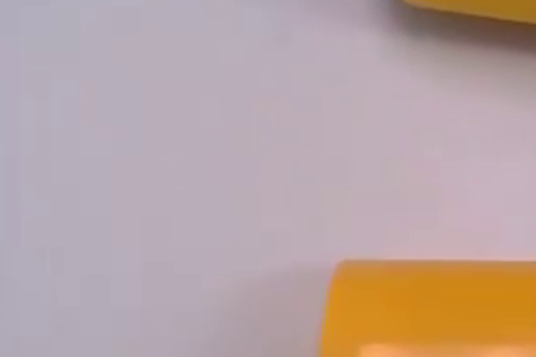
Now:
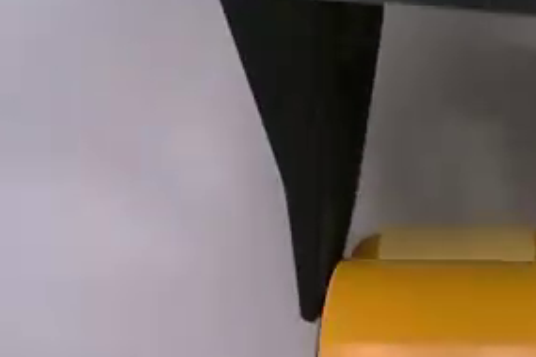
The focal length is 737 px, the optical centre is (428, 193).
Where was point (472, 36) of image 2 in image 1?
out of view
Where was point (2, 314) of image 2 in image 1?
out of view
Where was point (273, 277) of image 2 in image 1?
out of view
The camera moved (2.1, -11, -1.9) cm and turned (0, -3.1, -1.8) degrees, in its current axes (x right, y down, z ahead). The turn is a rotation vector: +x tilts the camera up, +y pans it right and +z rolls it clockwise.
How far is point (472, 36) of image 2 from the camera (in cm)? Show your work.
Match in image 1: out of view, so can't triangulate
Depth ≈ 21.2 cm
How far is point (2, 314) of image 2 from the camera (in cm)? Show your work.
Match in image 1: out of view, so can't triangulate
Depth ≈ 19.1 cm
